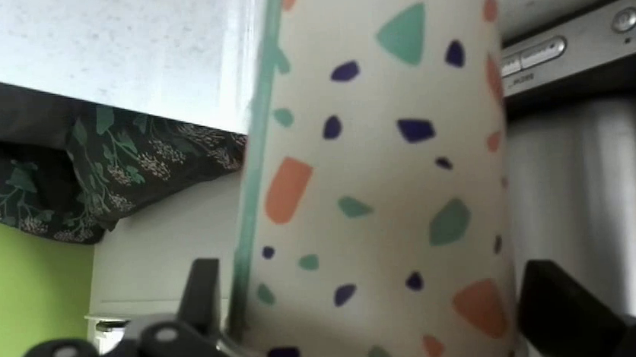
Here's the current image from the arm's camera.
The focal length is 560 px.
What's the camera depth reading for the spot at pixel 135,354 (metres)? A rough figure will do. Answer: 0.11 meters.
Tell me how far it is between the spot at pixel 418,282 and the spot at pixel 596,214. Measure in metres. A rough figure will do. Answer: 0.19 meters.
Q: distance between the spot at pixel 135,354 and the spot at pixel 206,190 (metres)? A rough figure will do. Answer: 1.28 meters.
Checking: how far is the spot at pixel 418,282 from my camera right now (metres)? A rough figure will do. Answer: 0.13 meters.
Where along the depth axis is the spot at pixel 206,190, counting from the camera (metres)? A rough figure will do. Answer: 1.37 meters.
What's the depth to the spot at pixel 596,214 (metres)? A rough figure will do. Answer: 0.28 meters.
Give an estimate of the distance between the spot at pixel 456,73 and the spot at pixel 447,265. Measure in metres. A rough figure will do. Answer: 0.04 meters.
